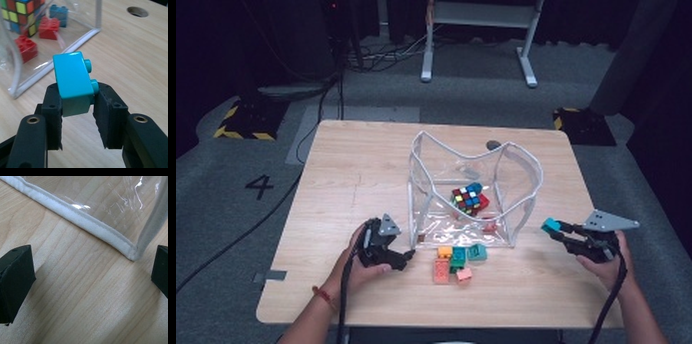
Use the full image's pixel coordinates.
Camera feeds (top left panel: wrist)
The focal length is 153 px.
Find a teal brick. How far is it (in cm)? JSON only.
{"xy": [73, 82], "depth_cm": 8.8}
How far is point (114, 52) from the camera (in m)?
0.25
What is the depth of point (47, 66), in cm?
21.5
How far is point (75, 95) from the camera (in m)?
0.09
